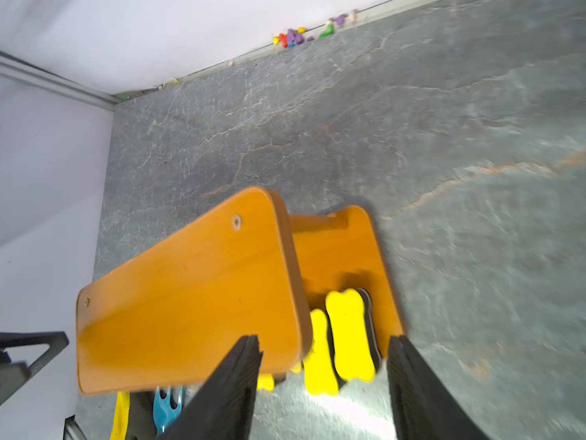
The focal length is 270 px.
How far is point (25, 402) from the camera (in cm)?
56.0
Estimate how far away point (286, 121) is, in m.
0.34
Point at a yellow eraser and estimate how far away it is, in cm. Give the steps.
Position in the image: (346, 306)
Edge pixels: (333, 338), (368, 333)
Size in pixels = √((368 - 333)² + (338 - 333)²) = 35 px
Real size ≈ 3.3 cm
Distance = focal length × real size / size in pixels = 270 × 3.3 / 35 = 25.5 cm
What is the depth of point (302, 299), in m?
0.14
